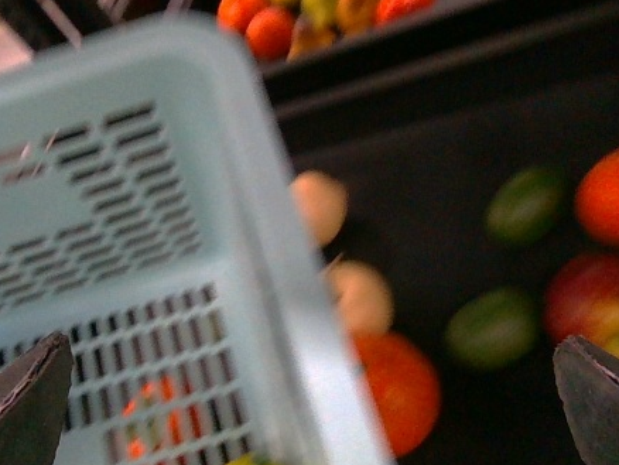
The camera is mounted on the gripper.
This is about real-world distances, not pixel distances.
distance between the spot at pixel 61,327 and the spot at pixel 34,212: 11 cm
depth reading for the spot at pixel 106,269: 34 cm
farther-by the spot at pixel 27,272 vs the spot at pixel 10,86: 11 cm
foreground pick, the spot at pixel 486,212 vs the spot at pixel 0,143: the spot at pixel 0,143
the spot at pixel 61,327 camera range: 36 cm
